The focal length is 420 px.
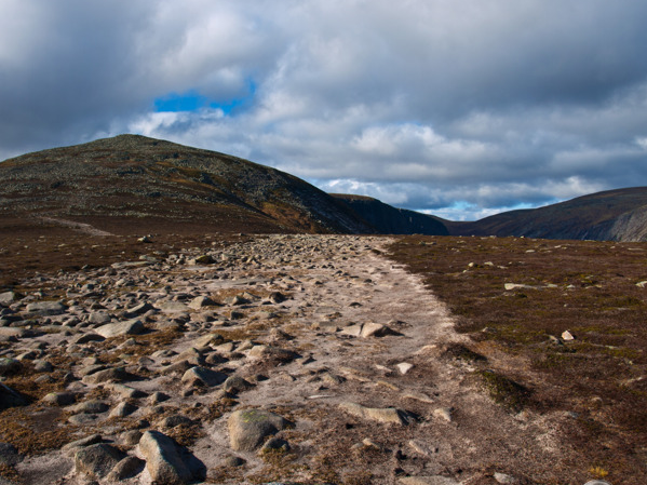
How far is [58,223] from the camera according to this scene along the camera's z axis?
193ft

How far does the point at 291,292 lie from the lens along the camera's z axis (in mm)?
17326

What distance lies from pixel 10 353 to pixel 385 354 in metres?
8.96

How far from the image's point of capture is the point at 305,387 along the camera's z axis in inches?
312

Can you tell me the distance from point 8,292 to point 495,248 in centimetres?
3107

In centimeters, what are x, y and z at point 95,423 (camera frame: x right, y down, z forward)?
(-367, 292, 653)

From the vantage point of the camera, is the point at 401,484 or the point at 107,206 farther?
the point at 107,206

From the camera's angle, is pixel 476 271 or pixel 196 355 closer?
pixel 196 355

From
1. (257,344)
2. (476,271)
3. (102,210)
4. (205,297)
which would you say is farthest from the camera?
(102,210)

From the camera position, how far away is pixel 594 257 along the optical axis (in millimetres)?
26282

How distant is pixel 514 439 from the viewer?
5939 mm

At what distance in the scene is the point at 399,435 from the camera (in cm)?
611

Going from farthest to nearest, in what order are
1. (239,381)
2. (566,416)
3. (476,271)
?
(476,271) → (239,381) → (566,416)

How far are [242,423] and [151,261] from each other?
22462 mm

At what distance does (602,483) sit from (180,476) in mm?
4833

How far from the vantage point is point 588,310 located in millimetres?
12154

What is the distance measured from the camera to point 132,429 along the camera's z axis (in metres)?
6.24

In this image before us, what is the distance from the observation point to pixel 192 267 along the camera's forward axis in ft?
81.7

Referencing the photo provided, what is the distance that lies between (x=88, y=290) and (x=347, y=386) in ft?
46.9

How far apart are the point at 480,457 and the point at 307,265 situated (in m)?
19.8

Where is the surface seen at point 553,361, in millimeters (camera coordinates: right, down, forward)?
(4455, 2326, 8451)

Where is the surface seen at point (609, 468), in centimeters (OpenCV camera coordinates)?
(336, 267, 511)

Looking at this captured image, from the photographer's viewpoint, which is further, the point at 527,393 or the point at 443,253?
the point at 443,253
